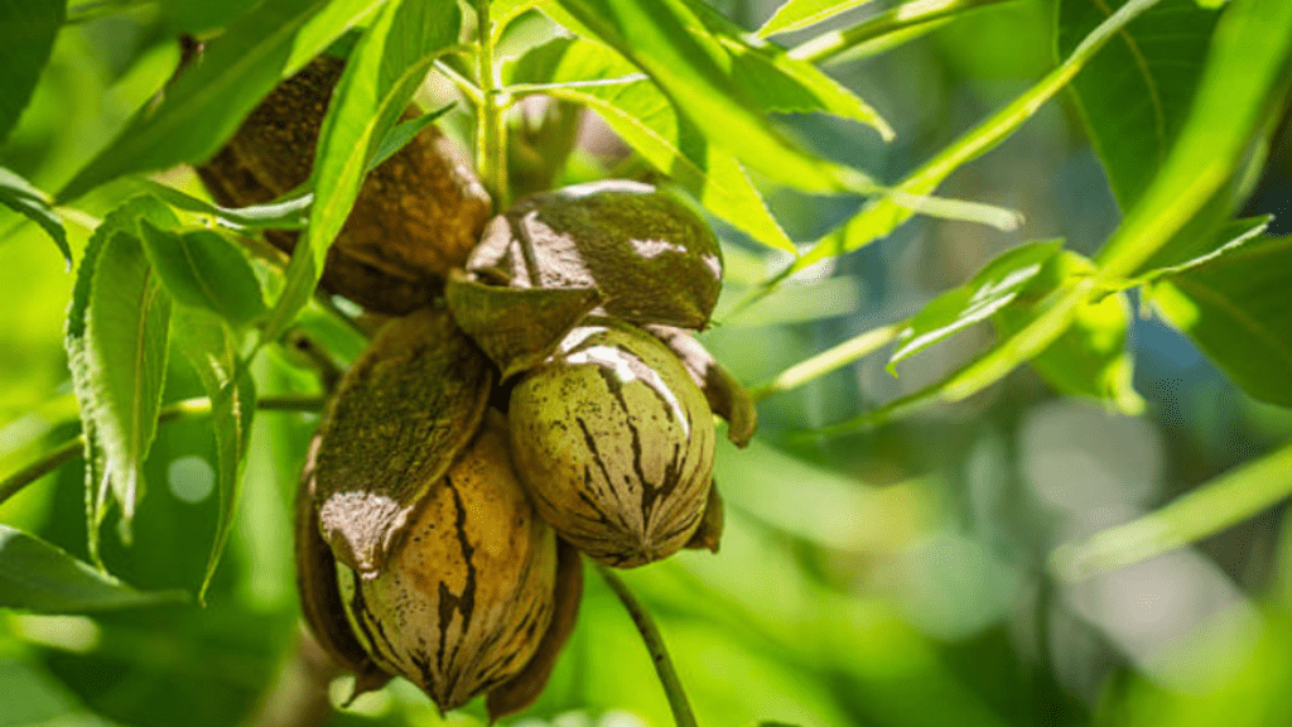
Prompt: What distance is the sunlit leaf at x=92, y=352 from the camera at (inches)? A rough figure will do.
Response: Roughly 11 inches

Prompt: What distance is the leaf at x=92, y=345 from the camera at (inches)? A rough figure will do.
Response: Roughly 11 inches

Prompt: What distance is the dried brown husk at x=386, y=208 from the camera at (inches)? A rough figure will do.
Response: Roughly 14 inches

